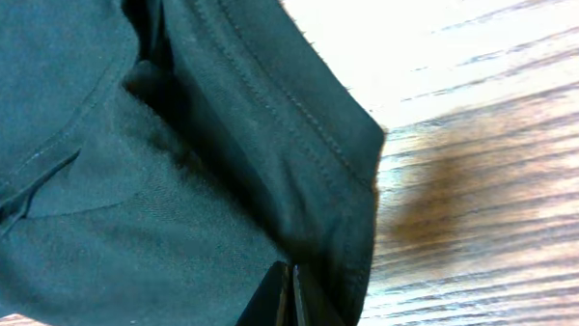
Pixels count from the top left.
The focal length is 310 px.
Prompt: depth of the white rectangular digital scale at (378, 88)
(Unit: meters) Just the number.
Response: No white rectangular digital scale in this image.

Prompt: I'd like to know the distance between the can at (449, 102) and the spot at (497, 269). (Unit: meters) Just the number.
Response: Can not visible.

Prompt: Give me the range from the camera to the spot at (360, 74). (Unit: meters) Just the number.
Response: 0.110

Prompt: Camera-to-dark sleeve cloth at (302, 138) range? (Unit: meters) Just the number.
Response: 0.114

